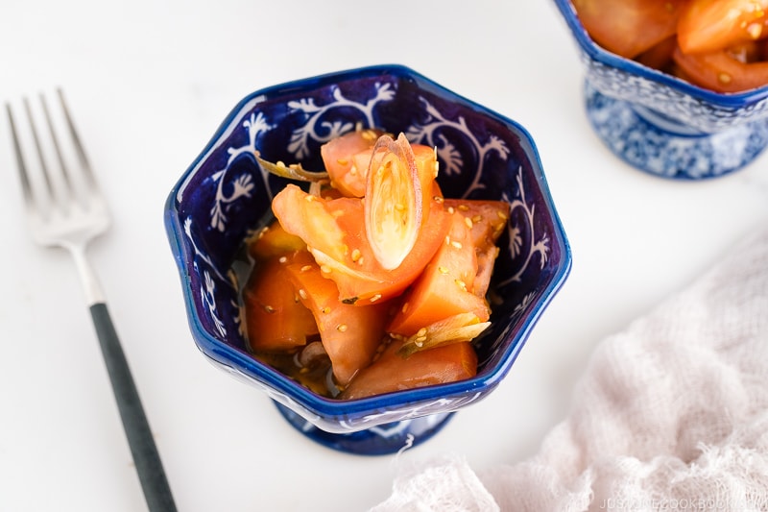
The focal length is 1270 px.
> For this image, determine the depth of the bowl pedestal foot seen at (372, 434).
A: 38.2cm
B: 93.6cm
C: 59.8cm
A
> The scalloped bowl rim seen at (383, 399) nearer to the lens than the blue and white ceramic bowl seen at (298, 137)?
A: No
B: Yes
B
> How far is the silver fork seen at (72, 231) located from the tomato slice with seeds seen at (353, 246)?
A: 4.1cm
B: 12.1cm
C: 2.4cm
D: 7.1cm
B
